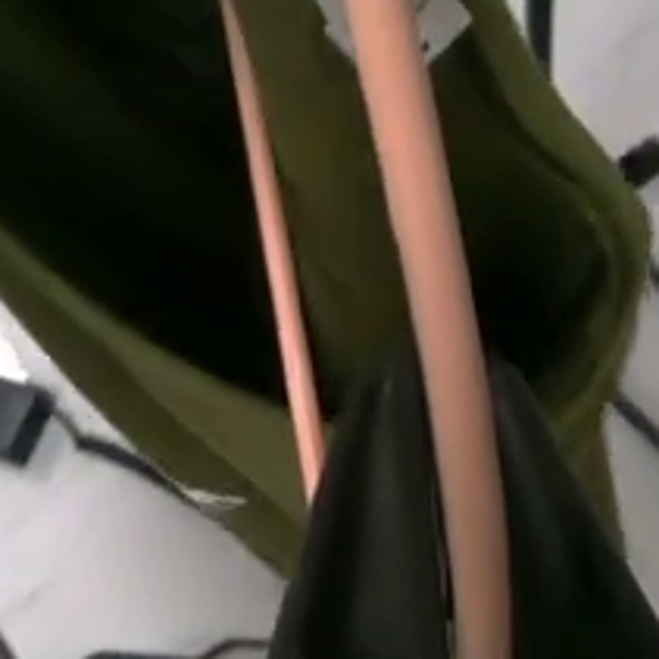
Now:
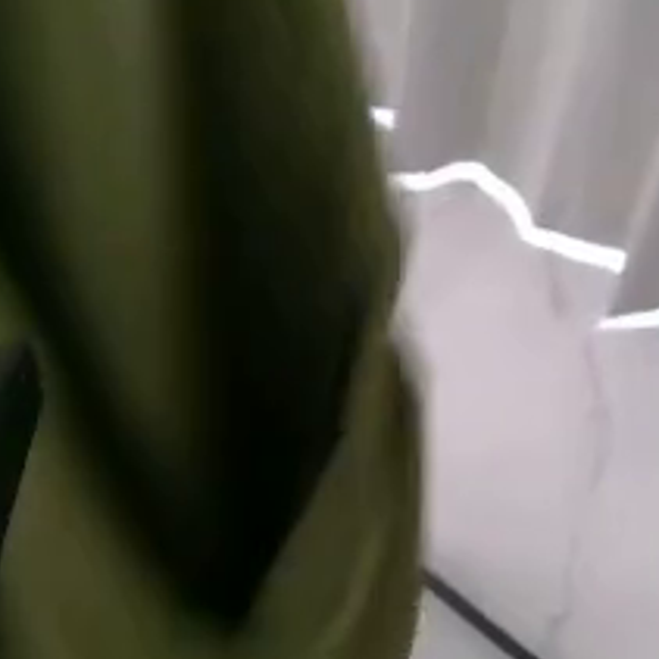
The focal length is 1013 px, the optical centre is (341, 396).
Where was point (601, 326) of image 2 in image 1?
out of view
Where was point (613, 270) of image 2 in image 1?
out of view
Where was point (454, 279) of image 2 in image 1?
out of view
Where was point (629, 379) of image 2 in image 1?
out of view
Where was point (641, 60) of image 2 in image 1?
out of view
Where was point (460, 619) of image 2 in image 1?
out of view
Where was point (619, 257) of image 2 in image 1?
out of view
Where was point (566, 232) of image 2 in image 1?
out of view
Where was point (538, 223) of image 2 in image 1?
out of view
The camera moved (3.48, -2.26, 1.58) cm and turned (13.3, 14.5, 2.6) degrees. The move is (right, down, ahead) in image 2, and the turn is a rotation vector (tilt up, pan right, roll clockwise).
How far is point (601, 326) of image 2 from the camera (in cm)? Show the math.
Match in image 1: out of view, so can't triangulate
Estimated depth ≈ 142.7 cm
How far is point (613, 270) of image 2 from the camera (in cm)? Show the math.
Match in image 1: out of view, so can't triangulate
Estimated depth ≈ 145.5 cm
